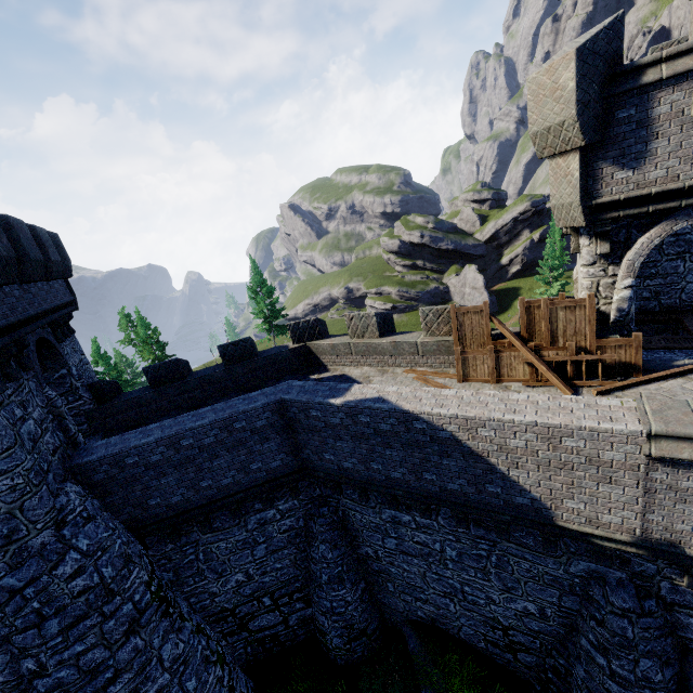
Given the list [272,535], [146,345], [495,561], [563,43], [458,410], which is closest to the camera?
[458,410]

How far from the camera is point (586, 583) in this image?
8.14m

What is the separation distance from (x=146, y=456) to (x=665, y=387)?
13.4 meters

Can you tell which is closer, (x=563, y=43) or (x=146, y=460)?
(x=146, y=460)

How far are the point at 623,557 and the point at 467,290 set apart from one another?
5518cm

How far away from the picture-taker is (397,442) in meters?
8.62

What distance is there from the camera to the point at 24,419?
8.10 m

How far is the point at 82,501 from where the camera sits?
8500 millimetres

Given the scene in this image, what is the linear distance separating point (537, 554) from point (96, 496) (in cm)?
1179

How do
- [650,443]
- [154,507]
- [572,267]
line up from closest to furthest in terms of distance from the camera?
[650,443] → [154,507] → [572,267]

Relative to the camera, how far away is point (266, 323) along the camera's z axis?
44594mm

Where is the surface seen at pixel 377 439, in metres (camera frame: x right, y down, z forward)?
(0.80, 2.39, 8.93)

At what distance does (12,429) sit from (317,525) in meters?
8.87

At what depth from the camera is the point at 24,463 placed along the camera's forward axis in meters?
7.40

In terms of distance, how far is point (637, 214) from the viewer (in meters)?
7.96

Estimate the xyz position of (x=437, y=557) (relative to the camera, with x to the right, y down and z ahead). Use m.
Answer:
(2.74, 6.30, 10.37)

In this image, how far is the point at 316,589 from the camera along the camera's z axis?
12.3 meters

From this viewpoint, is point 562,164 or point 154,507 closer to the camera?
point 562,164

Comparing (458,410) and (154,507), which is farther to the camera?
(154,507)

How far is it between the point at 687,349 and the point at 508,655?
1042 centimetres

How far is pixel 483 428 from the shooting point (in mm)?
7258

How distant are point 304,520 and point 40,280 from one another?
11.6 metres

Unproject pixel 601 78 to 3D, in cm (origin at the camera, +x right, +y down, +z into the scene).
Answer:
(530, -557, 721)
